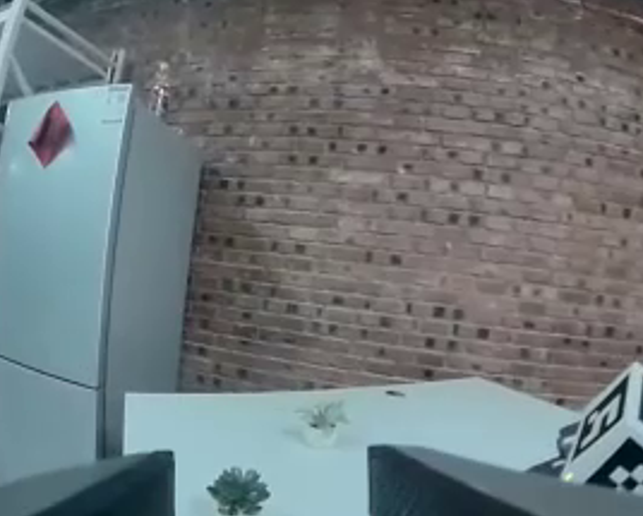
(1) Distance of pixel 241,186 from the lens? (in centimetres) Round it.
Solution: About 137 cm
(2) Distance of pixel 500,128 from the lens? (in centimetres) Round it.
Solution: About 127 cm
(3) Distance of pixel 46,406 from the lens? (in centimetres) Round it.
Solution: About 80 cm
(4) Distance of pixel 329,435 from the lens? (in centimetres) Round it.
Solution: About 62 cm
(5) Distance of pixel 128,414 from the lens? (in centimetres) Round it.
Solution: About 62 cm
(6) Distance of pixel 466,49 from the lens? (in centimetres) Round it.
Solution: About 129 cm
